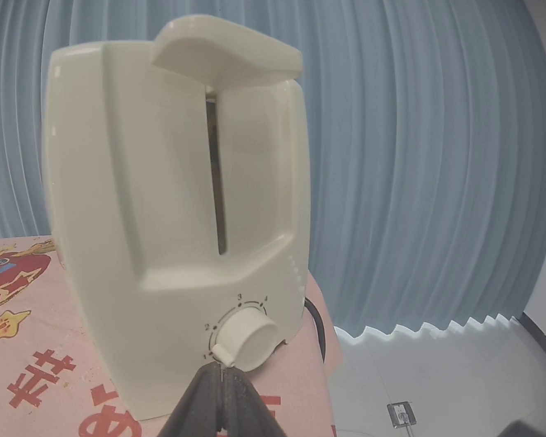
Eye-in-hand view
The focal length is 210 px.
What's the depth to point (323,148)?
About 83.6 cm.
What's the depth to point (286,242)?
About 11.5 cm.
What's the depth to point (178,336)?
About 7.2 cm.
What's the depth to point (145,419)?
About 6.6 cm.
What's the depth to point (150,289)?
About 6.3 cm.
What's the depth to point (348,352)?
About 95.0 cm.
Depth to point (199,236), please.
About 7.7 cm.
